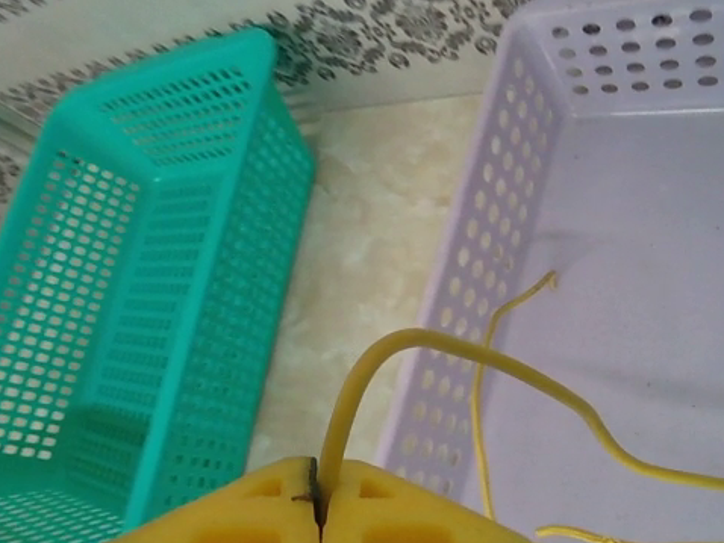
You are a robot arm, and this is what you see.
Question: What distance is the basket floor at (683, 321) from the camera at in centimetres? Tell me briefly.
Answer: Its depth is about 28.5 cm.

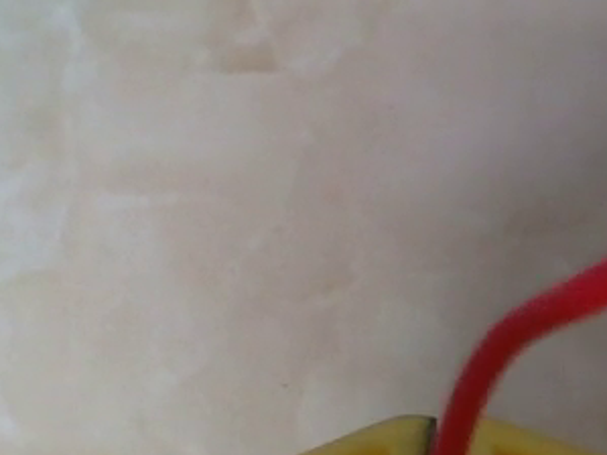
Question: What distance is the table at (94, 63) from the camera at in centimetres? Tell me briefly.
Answer: Its depth is about 13.4 cm.

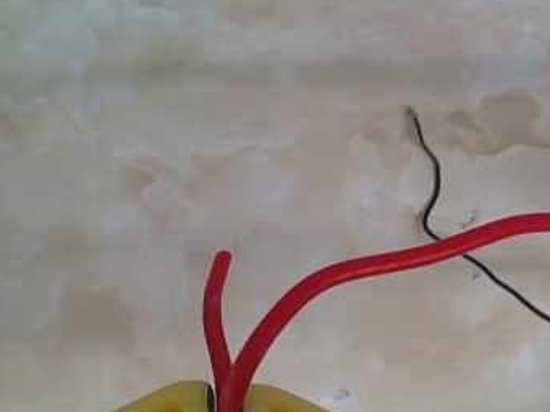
Question: What distance is point (287, 18) from the camera at in centimetres? Tell me briefly.
Answer: Its depth is about 27.2 cm.

